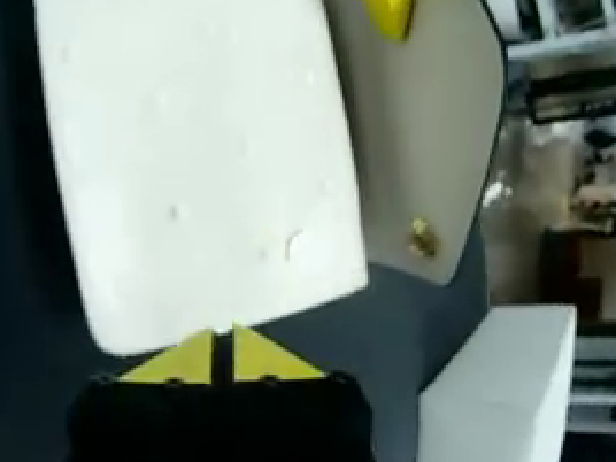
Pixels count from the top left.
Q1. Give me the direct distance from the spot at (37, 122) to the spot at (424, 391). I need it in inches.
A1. 19.4 inches

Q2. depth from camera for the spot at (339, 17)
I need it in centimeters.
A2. 22.7 centimeters

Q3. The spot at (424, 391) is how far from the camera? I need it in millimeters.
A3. 540 millimeters

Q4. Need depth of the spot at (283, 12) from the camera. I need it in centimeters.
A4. 19.6 centimeters

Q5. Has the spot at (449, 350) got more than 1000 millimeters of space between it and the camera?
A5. No

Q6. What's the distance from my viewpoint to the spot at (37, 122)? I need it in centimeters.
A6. 19.7 centimeters

